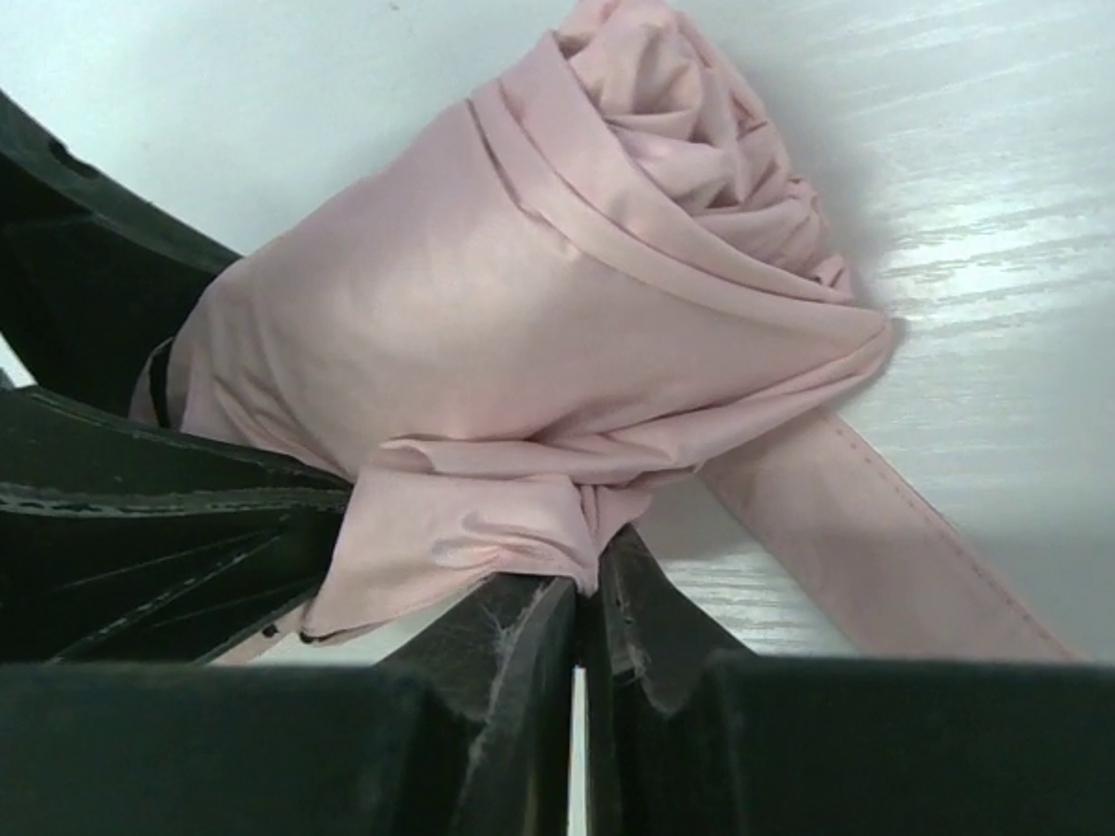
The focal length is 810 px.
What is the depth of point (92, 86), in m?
0.28
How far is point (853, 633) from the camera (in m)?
0.16
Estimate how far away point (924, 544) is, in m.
0.15
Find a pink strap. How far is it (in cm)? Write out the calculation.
Pixel: (892, 552)
Edge pixels: (320, 638), (862, 308)
Apparent span = sqrt((862 - 320)^2 + (638 - 308)^2) = 635 px
True span ≈ 11.1 cm
Distance = focal length * true span / apparent span = 810 * 11.1 / 635 = 14.2 cm
